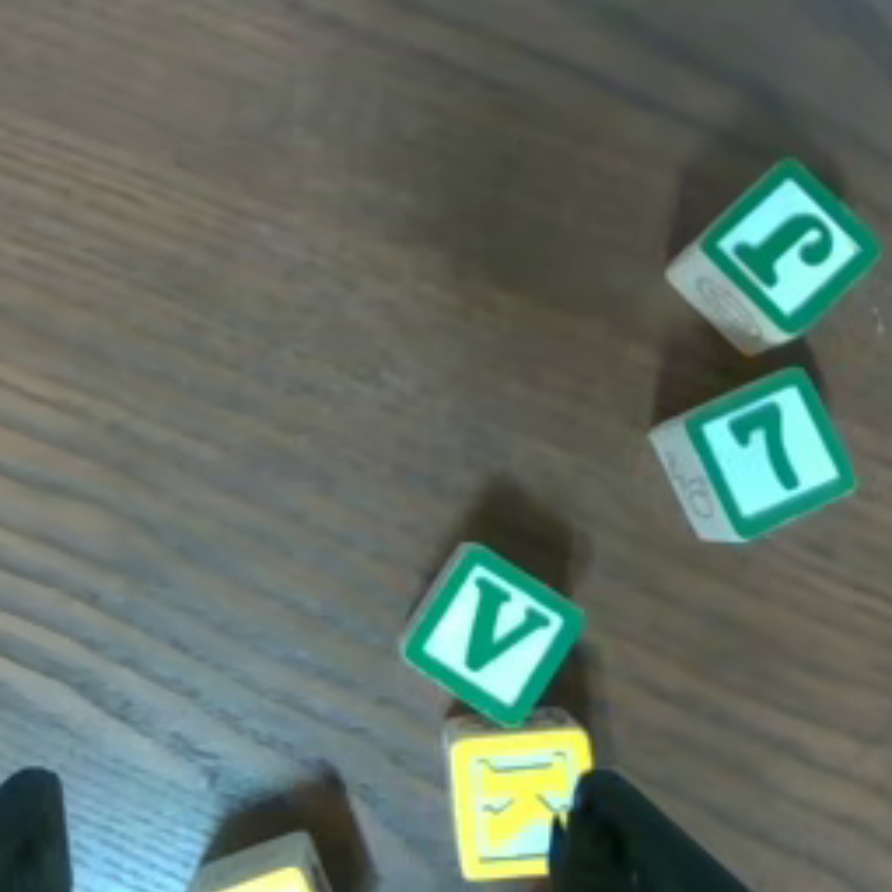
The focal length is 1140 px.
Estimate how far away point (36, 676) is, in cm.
28.3
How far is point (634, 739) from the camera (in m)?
0.273
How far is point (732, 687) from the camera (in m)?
0.273
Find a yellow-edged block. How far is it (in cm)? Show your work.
Pixel: (515, 767)
Opposite edges: (516, 727), (529, 877)
Span in pixels = sqrt((529 - 516)^2 + (877 - 727)^2) = 151 px
Real span ≈ 3.2 cm
Distance from the camera = focal length * real span / span in pixels = 1140 * 3.2 / 151 = 24.2 cm
